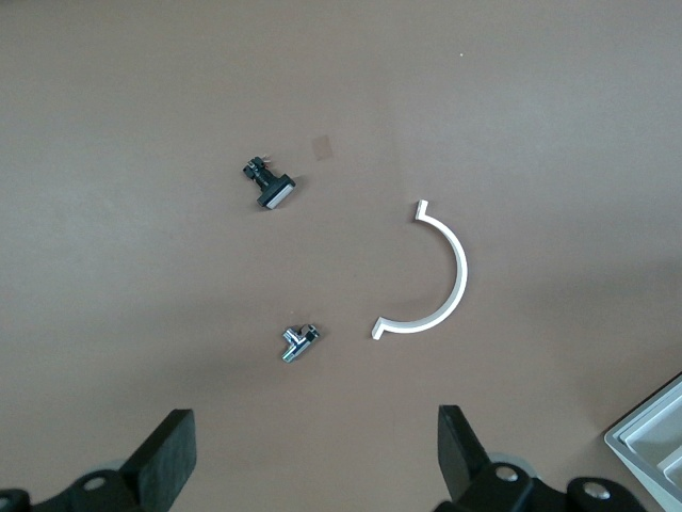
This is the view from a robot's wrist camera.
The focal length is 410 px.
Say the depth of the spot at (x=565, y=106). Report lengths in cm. It's about 53.5 cm away.
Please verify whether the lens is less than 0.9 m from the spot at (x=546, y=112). Yes
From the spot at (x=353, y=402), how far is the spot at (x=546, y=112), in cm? Estimated: 46.9 cm.
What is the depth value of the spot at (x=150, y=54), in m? It's about 0.527 m away.
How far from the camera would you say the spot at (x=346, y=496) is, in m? Roughly 0.596 m.
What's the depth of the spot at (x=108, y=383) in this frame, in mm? It's 577 mm away.
